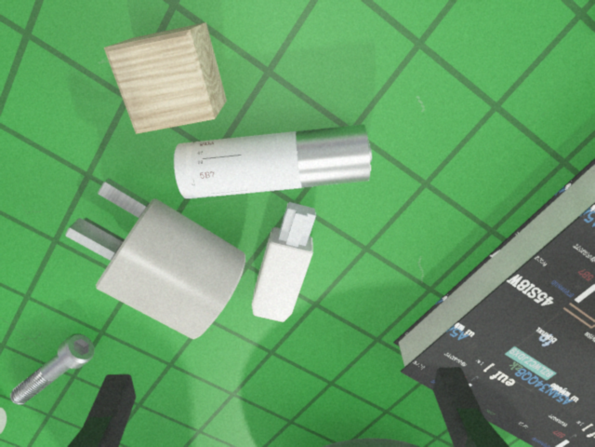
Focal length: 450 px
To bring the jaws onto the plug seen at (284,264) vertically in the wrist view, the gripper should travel 0.8 centimeters up.
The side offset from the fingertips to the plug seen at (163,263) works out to 4.4 centimeters left.
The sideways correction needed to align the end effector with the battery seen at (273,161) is 0.3 centimeters left.
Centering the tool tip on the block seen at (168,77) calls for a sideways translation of 3.5 centimeters left.
